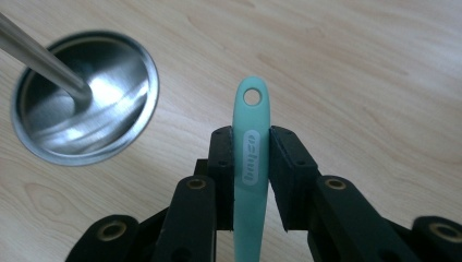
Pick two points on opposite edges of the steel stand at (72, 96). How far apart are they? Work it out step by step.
Actual size ~ 14.2 cm
Opposite edges: (17, 87), (153, 109)
Size in the image = sqrt((153 - 17)**2 + (109 - 87)**2) = 138 px
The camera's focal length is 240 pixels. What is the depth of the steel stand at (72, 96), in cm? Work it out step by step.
Distance = focal length * actual size / size in the image = 240 * 14.2 / 138 = 24.7 cm
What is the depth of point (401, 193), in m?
0.209
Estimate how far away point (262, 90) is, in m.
0.103
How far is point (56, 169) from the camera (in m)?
0.218
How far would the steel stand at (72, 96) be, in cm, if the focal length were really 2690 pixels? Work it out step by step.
Distance = focal length * actual size / size in the image = 2690 * 14.2 / 138 = 276.8 cm
